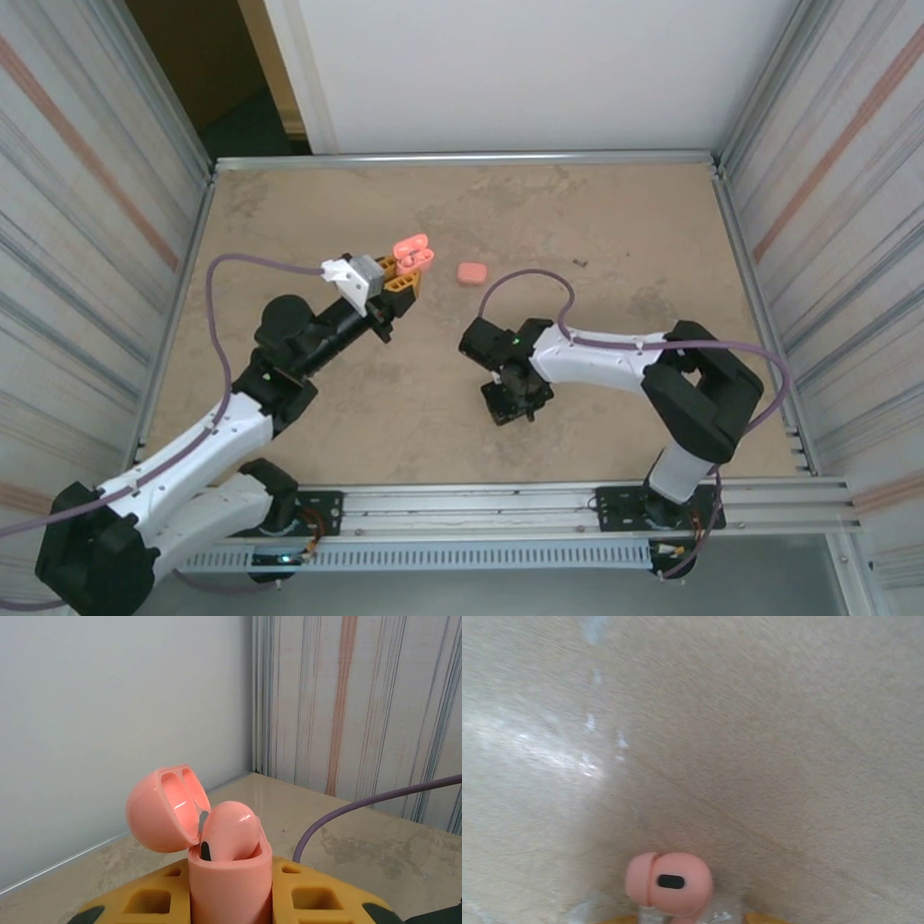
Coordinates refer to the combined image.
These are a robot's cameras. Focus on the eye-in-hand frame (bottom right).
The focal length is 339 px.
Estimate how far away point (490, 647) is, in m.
0.070
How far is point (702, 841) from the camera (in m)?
0.087
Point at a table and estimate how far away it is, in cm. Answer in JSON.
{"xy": [828, 733], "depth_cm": 7.4}
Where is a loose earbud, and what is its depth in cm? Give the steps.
Position in the image: (669, 885)
Endpoints: (653, 905), (706, 866)
Size in the image = √((706 - 653)² + (905 - 866)²) = 66 px
Actual size ≈ 1.6 cm
Distance = focal length · actual size / size in the image = 339 · 1.6 / 66 = 8.2 cm
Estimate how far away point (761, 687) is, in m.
0.071
